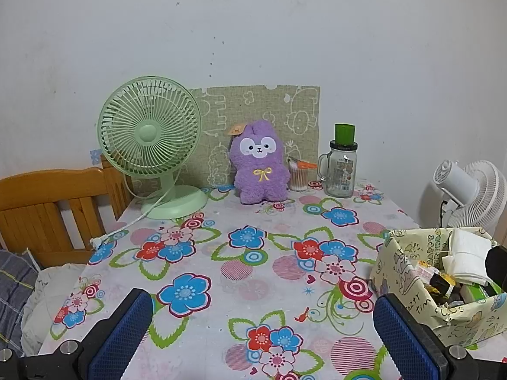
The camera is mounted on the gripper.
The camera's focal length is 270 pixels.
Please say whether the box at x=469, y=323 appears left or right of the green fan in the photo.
right
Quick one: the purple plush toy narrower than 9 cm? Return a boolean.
false
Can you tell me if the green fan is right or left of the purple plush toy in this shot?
left
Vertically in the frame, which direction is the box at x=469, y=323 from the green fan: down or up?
down
